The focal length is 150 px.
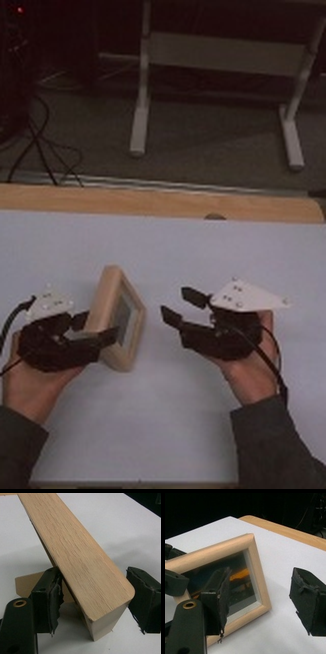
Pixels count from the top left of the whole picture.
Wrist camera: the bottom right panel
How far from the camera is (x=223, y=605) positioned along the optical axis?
3.34 inches

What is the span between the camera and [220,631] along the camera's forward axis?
8.2 cm

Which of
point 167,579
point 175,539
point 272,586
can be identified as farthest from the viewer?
point 175,539

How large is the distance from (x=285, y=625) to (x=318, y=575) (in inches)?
5.56

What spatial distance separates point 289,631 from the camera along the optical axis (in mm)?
218

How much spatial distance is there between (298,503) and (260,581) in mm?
1505

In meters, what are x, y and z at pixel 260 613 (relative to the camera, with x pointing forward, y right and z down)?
(0.226, 0.022, 0.060)

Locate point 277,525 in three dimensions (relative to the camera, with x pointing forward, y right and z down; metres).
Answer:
(0.543, 0.117, -0.172)

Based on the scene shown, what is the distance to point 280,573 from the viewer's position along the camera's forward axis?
0.316 meters

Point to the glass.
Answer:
(245, 583)

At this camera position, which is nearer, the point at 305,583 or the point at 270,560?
the point at 305,583

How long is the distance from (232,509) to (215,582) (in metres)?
1.292

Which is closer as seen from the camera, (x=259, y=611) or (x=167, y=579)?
(x=167, y=579)

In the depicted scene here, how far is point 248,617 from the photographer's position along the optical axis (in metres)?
0.217

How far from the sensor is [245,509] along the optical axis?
1.390 meters

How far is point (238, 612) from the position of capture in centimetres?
22.0

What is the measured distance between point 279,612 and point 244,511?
1.319 metres

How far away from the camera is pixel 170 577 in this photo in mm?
145
